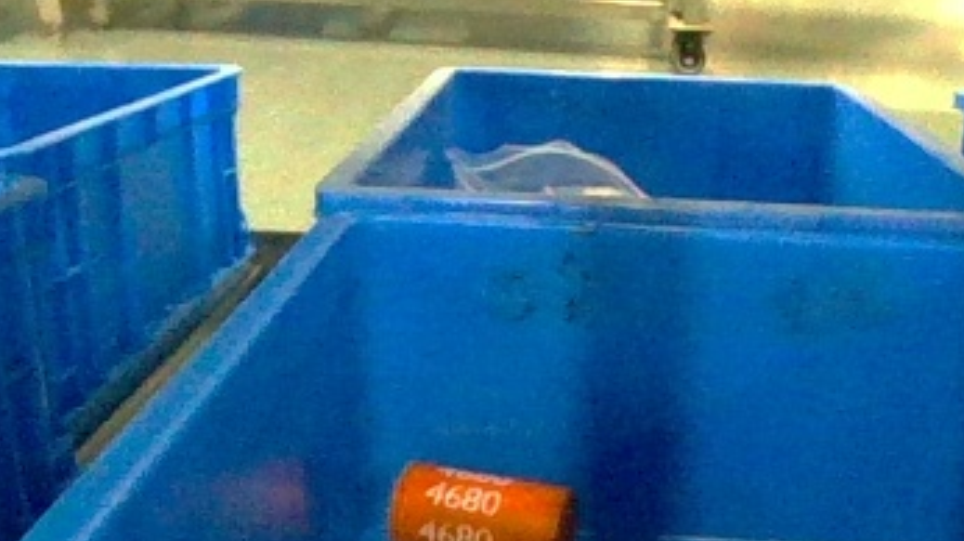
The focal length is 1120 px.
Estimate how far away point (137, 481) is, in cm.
26.6
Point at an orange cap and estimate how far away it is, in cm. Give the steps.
Position in the image: (508, 525)
Endpoints: (394, 505), (572, 538)
Apparent size = √((572 - 394)² + (538 - 505)²) = 181 px
Actual size ≈ 8.3 cm
Depth = focal length · actual size / apparent size = 1120 · 8.3 / 181 = 51.4 cm
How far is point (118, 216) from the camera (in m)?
0.72
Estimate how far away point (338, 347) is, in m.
0.48
